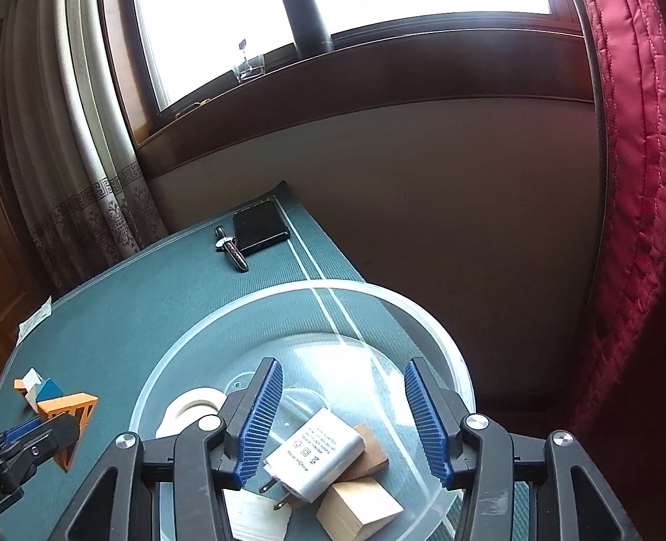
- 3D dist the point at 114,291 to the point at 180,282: 0.18 m
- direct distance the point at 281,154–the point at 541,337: 0.68 m
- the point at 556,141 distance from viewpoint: 0.35 m
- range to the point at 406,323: 0.21 m
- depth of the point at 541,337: 0.55 m
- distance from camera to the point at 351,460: 0.13 m
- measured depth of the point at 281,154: 0.56 m
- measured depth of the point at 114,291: 0.44 m
